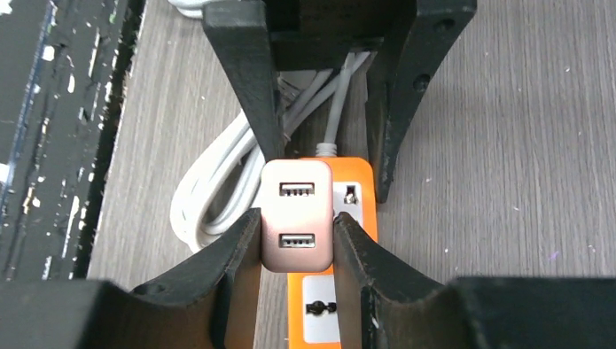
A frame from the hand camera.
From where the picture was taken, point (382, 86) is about 176 millimeters away.
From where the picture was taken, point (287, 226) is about 133 millimeters away.
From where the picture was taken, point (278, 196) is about 134 millimeters away.
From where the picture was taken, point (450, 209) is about 240 millimeters away.
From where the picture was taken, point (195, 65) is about 274 millimeters away.
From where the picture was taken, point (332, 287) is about 202 millimeters away.
